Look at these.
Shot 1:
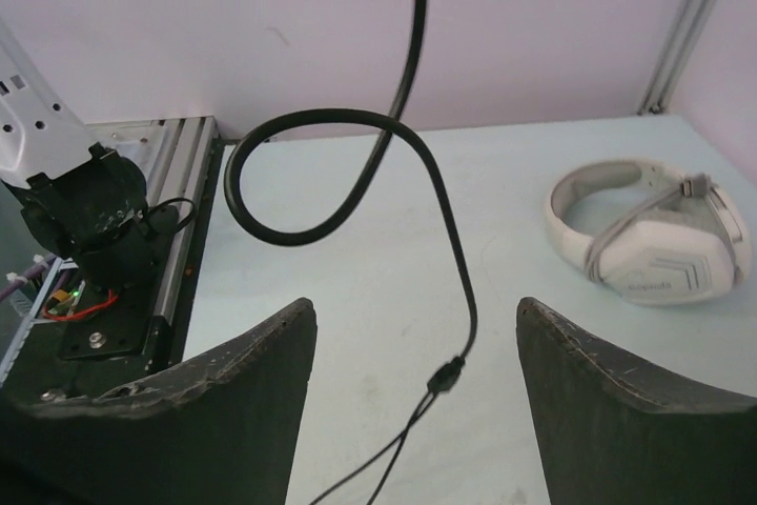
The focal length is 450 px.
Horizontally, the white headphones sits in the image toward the right.
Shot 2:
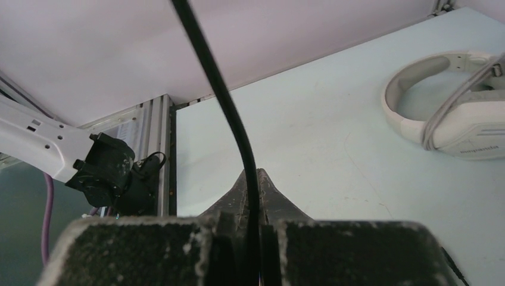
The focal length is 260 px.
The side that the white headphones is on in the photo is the right.
